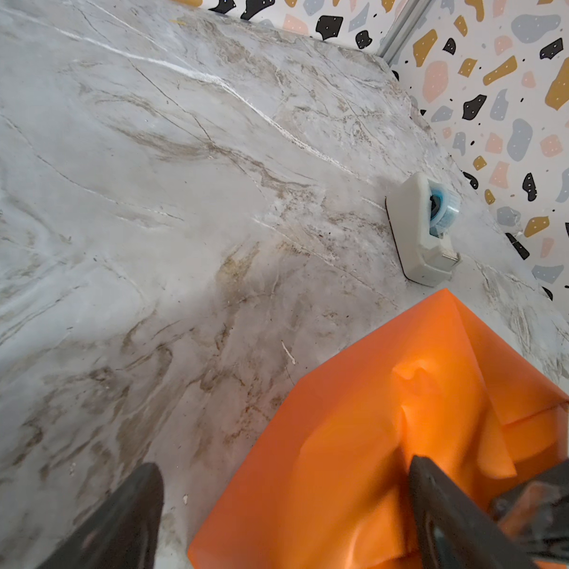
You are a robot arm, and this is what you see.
Should the end effector go left or right so it's aligned with the white tape dispenser?
Answer: I'd say right.
Estimate depth: the white tape dispenser.
Answer: The camera is 344 millimetres from the white tape dispenser.
